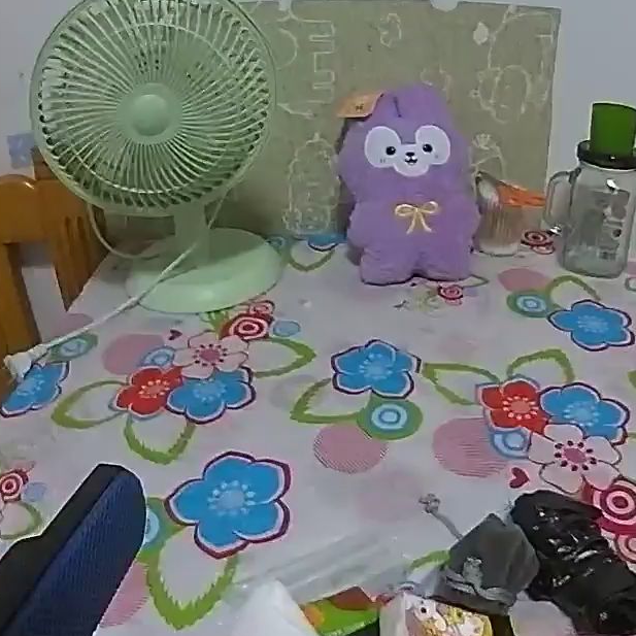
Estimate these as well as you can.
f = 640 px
- I'm wondering whether the purple plush toy near (405, 162) is less wide than 26 cm.
- Yes
- Estimate the distance between the camera and the purple plush toy near (405, 162). No need to be exact.
- 66 cm
- camera to the small container near (589, 204) distance pls
No need to be exact.
- 67 cm
